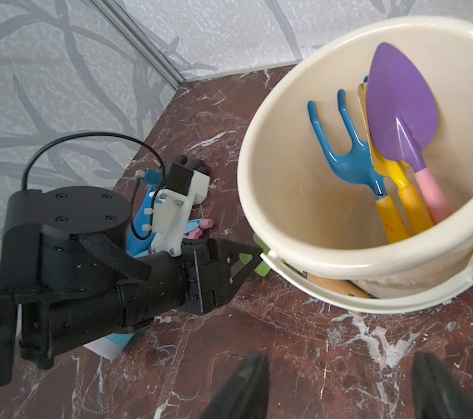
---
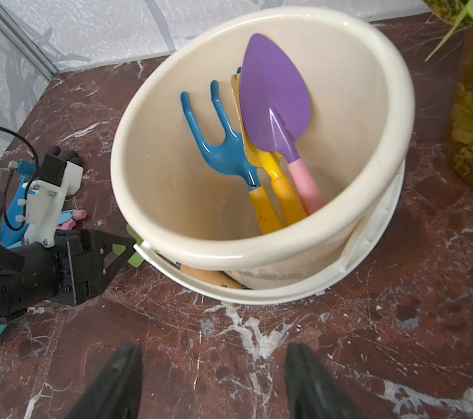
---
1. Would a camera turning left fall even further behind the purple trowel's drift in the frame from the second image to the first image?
Yes.
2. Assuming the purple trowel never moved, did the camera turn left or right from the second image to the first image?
Left.
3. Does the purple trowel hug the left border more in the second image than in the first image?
Yes.
